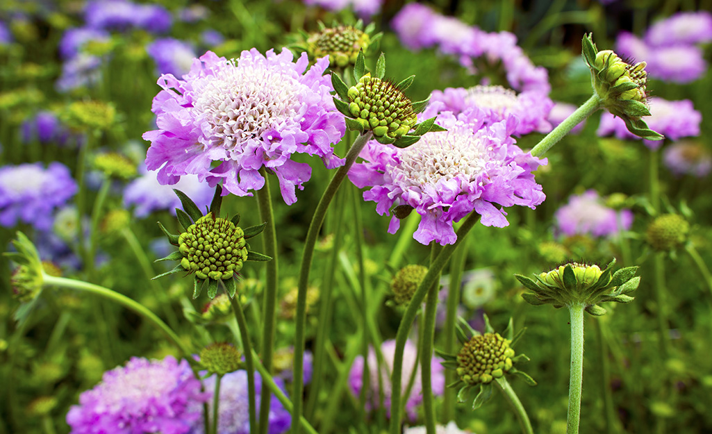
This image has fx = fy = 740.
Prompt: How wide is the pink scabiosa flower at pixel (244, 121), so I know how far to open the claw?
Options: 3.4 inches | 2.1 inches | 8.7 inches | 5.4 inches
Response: 2.1 inches

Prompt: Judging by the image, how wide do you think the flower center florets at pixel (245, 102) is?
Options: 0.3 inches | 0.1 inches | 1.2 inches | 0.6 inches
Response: 1.2 inches

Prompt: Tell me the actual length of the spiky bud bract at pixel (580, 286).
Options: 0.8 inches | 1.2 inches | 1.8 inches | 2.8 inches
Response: 1.2 inches

